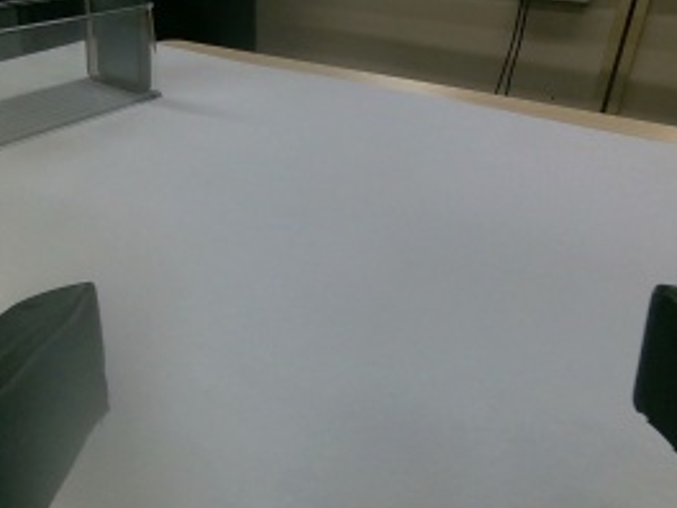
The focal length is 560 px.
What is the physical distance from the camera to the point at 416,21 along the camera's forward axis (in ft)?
5.07

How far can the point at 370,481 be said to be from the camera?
6.48 inches

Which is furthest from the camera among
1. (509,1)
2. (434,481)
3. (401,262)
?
(509,1)

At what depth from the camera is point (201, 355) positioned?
0.686 feet

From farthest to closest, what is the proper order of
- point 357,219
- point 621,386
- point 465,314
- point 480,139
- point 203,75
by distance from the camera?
point 203,75 → point 480,139 → point 357,219 → point 465,314 → point 621,386

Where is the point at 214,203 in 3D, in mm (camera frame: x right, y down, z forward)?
(-70, -28, 310)

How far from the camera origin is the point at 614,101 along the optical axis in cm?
142.0

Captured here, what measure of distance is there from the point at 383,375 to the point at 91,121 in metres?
0.33

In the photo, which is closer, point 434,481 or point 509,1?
point 434,481

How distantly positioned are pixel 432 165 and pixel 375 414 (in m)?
0.21

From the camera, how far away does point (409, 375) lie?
201 millimetres

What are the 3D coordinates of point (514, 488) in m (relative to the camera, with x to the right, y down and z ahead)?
(0.051, 0.069, 0.163)

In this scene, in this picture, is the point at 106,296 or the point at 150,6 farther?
the point at 150,6

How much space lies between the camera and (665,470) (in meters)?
0.17

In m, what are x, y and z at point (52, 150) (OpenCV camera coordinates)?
(-0.195, -0.071, 0.373)

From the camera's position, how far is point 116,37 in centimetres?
41.6

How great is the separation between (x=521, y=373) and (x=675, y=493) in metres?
0.06

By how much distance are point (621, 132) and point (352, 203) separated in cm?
27.0

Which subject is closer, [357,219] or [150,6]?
[357,219]

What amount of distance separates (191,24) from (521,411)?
1.33 m

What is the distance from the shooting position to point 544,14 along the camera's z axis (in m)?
1.39

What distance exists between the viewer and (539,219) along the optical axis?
0.981ft
